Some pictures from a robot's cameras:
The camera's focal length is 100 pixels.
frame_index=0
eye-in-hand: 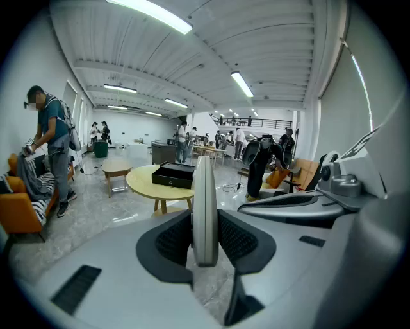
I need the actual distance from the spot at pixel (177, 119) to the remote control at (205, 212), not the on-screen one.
Around 20.8 ft
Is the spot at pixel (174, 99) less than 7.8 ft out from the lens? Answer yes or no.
No
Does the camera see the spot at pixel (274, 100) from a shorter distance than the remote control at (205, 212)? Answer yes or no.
No
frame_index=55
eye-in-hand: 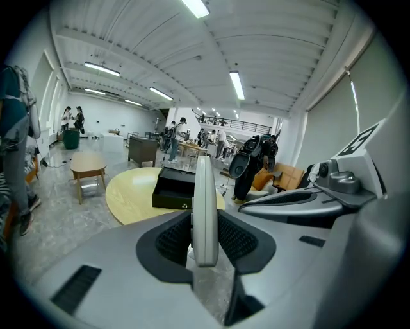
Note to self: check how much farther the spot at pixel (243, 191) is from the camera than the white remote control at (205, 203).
Around 5.9 ft
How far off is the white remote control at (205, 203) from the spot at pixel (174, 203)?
Around 1.0 ft
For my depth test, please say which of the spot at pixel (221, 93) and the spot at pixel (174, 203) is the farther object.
The spot at pixel (221, 93)
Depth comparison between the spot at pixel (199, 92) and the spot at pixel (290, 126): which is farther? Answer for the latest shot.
The spot at pixel (199, 92)
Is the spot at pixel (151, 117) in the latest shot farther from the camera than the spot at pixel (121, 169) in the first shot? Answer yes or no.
Yes
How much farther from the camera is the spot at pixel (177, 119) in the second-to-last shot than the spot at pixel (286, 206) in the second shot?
18.0 ft
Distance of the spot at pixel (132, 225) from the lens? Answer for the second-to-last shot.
Around 0.2 ft
